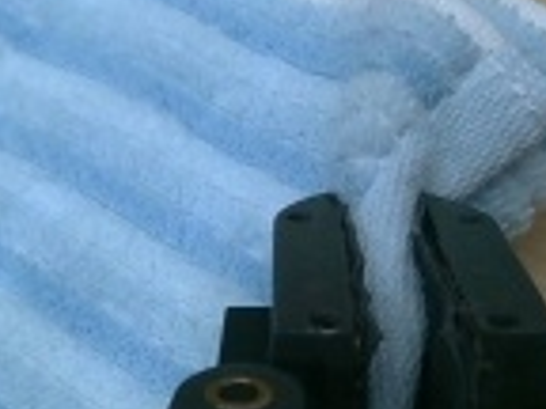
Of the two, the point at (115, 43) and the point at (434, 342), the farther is the point at (115, 43).
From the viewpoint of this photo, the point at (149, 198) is 4.2 inches away.
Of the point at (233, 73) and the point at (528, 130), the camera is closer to the point at (528, 130).
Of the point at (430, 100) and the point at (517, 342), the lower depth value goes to the point at (517, 342).
